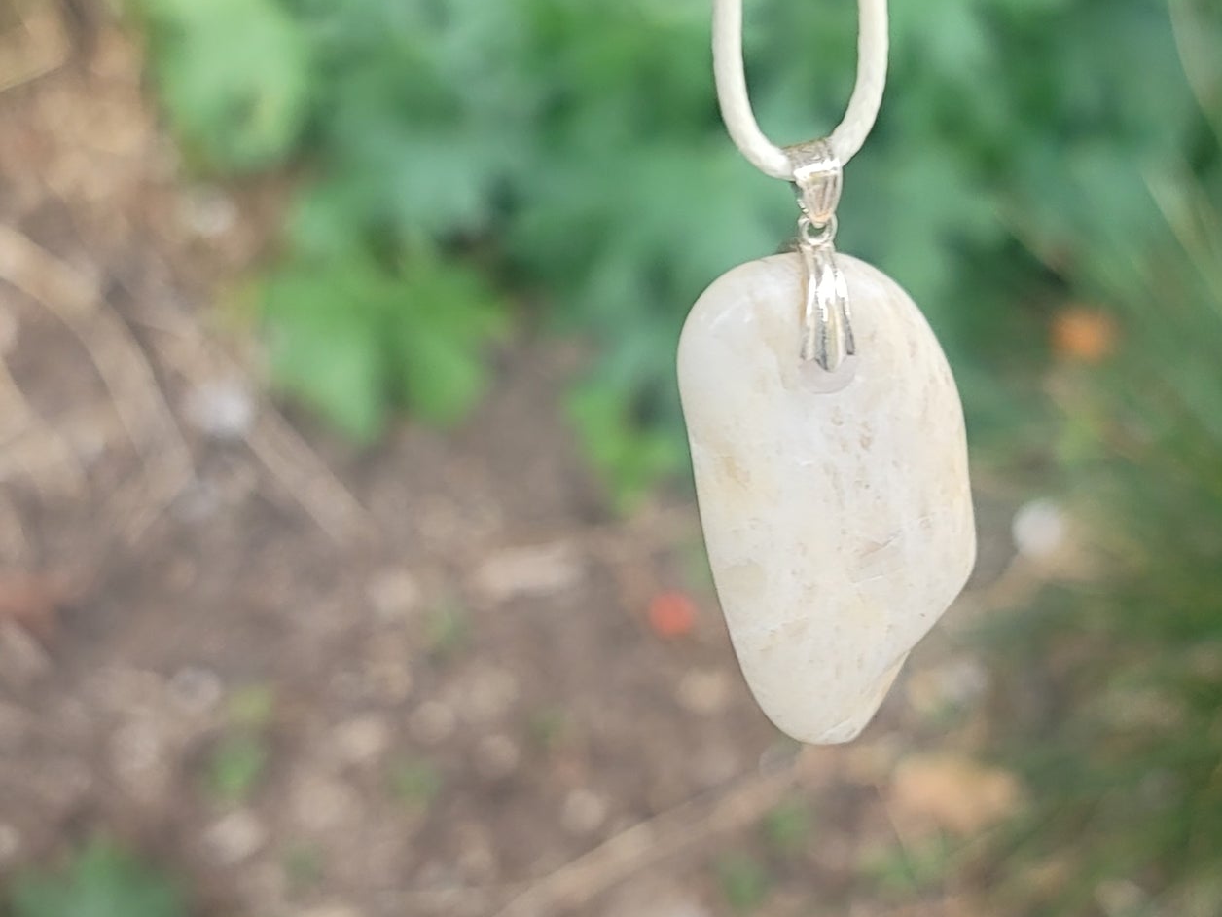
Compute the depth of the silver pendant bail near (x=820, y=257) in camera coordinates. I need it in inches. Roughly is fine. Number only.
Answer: 7
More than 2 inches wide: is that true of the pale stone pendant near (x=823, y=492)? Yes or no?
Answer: No
